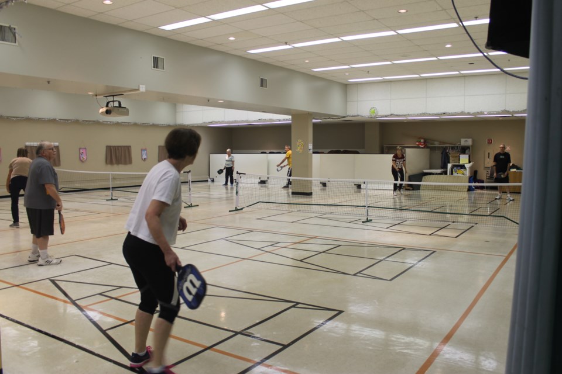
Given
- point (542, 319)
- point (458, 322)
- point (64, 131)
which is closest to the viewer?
point (542, 319)

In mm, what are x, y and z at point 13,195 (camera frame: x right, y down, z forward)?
(-5674, 180, 9641)

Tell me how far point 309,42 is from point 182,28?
3106mm

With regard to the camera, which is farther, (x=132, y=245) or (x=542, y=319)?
(x=132, y=245)

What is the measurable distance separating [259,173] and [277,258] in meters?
16.7

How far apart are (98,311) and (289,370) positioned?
222 cm

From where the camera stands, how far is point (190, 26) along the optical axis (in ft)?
32.1

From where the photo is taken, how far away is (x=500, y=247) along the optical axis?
752 cm

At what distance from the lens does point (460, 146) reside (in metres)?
20.5

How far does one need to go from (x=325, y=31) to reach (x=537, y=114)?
9589 millimetres

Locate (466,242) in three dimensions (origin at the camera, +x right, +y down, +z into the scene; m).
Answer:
(3.23, 0.98, 7.93)

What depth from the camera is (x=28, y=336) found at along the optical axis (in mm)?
3891

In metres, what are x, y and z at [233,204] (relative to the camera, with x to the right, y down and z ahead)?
(-1.44, 0.52, 13.72)

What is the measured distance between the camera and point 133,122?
68.0ft

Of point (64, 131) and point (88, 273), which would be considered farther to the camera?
point (64, 131)

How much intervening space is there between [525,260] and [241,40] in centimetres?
1050

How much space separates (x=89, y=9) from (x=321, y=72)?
330 inches

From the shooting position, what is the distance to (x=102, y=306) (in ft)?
15.2

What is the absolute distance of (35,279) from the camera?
5.63 metres

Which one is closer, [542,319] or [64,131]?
[542,319]

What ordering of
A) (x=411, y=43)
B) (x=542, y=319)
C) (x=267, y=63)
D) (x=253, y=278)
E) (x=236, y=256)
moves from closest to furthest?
(x=542, y=319), (x=253, y=278), (x=236, y=256), (x=411, y=43), (x=267, y=63)

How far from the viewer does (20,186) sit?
9.53m

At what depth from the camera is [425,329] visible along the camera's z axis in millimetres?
4035
